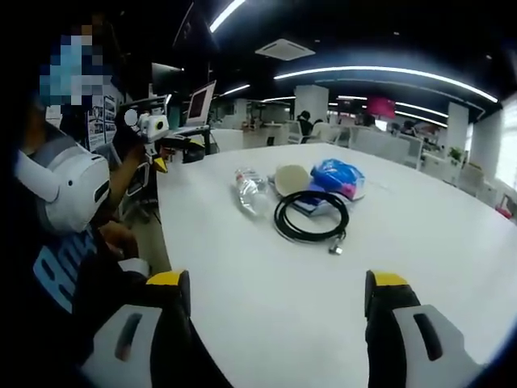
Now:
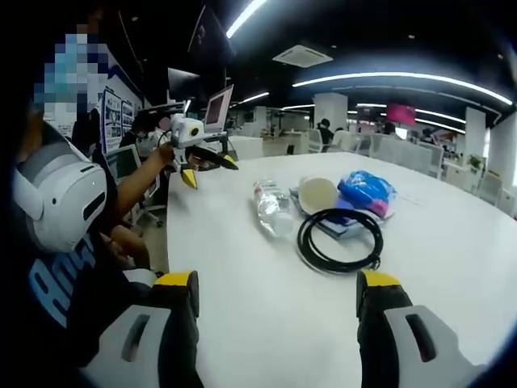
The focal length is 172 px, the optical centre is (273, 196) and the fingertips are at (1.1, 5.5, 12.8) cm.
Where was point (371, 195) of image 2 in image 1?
[340, 180]
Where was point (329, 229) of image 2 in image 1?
[302, 208]
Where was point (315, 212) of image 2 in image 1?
[289, 194]
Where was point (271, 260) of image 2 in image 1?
[252, 234]
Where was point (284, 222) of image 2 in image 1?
[262, 203]
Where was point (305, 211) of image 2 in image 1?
[280, 193]
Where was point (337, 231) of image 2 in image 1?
[308, 209]
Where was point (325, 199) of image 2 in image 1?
[299, 183]
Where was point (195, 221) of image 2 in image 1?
[184, 206]
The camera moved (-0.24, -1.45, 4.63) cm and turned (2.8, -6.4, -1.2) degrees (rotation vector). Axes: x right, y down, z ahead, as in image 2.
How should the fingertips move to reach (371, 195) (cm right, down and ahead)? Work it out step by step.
Match in image 1: (340, 180)
Lens distortion: too large to triangulate
Depth: about 30.7 cm
Right of the camera: about 19.6 cm
Down from the camera: about -0.2 cm
From the fingertips = (right, down, depth) - fingertips = (19.6, -0.2, 30.7) - (1.1, 5.5, 12.8) = (18.5, -5.7, 17.9) cm
Between the fingers? no
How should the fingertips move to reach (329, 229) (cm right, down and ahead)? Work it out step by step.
Match in image 1: (302, 208)
Lens distortion: too large to triangulate
Depth: about 27.0 cm
Right of the camera: about 9.3 cm
Down from the camera: about 5.6 cm
From the fingertips = (right, down, depth) - fingertips = (9.3, 5.6, 27.0) - (1.1, 5.5, 12.8) = (8.2, 0.1, 14.2) cm
Between the fingers? no
